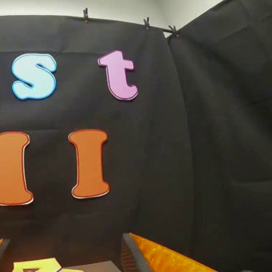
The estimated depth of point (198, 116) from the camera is 1372 millimetres.
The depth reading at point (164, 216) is 1174 millimetres.
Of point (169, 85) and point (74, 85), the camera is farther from point (169, 85).
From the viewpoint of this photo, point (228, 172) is 1158 millimetres away.
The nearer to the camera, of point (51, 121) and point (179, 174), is point (51, 121).
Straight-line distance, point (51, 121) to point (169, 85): 808 millimetres.
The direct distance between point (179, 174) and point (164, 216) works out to 273 millimetres.
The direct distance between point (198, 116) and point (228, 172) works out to 416 millimetres.
